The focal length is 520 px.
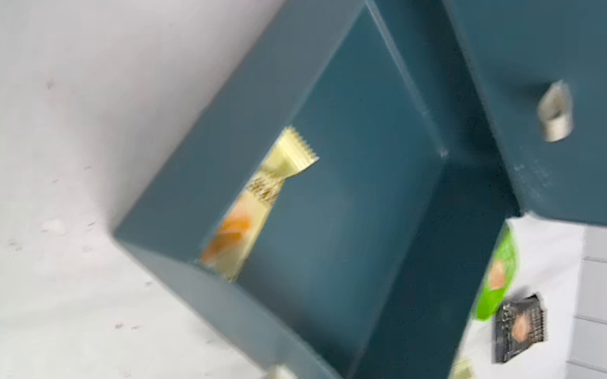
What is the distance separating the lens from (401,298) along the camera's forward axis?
1.097ft

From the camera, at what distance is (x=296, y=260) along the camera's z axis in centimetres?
28.7

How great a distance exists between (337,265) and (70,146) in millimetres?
169

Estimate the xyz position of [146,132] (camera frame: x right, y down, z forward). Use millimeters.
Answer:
(-66, -23, 215)

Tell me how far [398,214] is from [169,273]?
0.183 m

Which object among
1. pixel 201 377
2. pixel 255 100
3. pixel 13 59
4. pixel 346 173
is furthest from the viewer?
pixel 346 173

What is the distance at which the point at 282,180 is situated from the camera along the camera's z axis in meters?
0.259

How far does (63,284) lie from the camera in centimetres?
19.5

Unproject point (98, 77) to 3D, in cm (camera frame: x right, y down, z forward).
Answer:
(-8.0, -4.1, 19.8)

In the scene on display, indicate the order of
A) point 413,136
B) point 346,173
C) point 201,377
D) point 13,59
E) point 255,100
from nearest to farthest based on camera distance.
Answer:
point 13,59 → point 255,100 → point 201,377 → point 346,173 → point 413,136

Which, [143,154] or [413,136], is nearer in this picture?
[143,154]

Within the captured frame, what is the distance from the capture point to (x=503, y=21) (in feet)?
0.714

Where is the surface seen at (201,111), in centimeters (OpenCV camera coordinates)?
(-4.7, -3.4, 23.5)

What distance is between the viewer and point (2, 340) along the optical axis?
7.09 inches

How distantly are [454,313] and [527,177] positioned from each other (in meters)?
0.083

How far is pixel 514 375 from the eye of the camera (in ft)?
1.922

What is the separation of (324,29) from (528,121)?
11.0 centimetres

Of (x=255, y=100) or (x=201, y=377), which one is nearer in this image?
(x=255, y=100)

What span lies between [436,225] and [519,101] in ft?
0.382

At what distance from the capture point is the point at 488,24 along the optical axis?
224 mm

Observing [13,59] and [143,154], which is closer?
[13,59]

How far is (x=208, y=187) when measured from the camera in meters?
0.189

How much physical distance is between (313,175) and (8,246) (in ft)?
0.513
